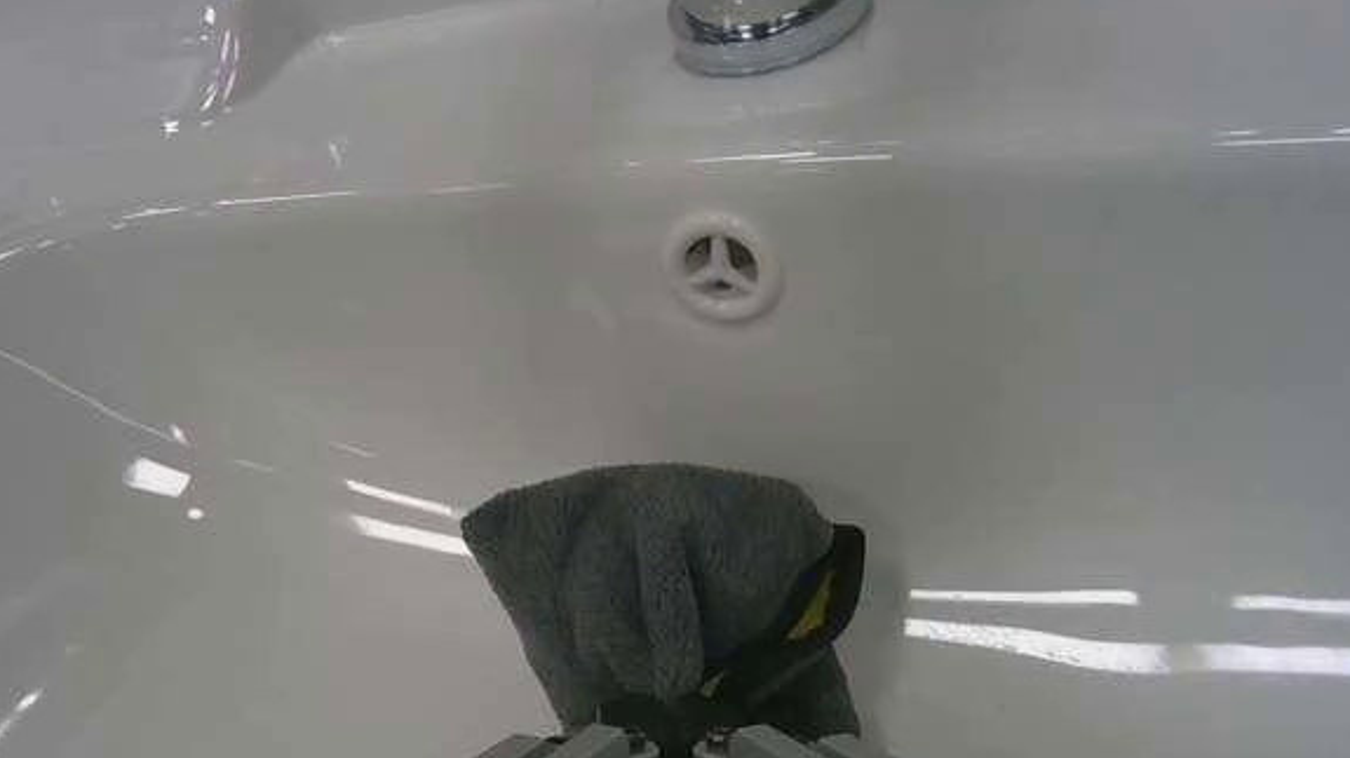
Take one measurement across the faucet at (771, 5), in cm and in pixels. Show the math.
Physical size ≈ 5.0 cm
Opposite edges: (667, 5), (872, 5)
Size in pixels = 872 - 667 = 205 px
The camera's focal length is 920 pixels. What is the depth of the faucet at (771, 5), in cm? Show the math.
Distance from the camera = focal length * physical size / size in pixels = 920 * 5.0 / 205 = 22.4 cm
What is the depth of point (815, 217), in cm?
20.1
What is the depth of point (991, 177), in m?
0.18
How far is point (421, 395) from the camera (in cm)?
27.5
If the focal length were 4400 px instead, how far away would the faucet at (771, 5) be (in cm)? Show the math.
Distance from the camera = focal length * physical size / size in pixels = 4400 * 5.0 / 205 = 107.3 cm
